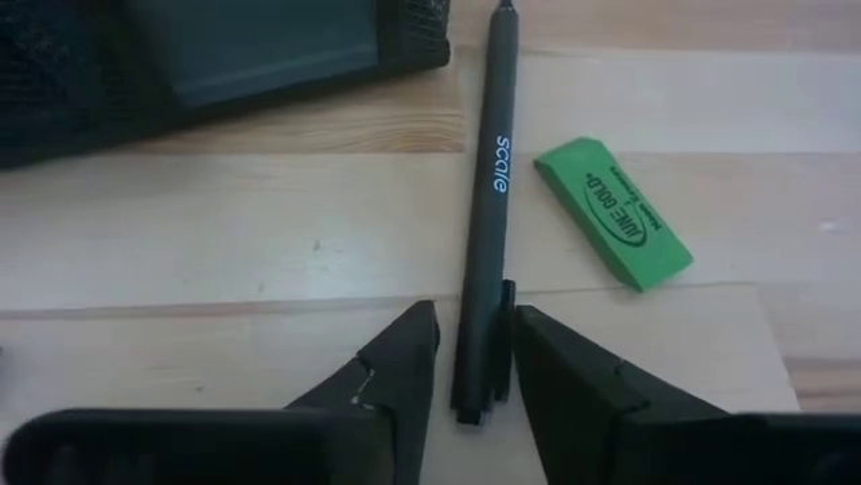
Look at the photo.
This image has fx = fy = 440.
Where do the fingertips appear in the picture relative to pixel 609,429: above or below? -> above
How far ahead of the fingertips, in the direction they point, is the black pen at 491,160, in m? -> 0.008 m
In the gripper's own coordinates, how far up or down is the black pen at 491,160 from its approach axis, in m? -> 0.038 m up
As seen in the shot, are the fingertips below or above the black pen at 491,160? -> below
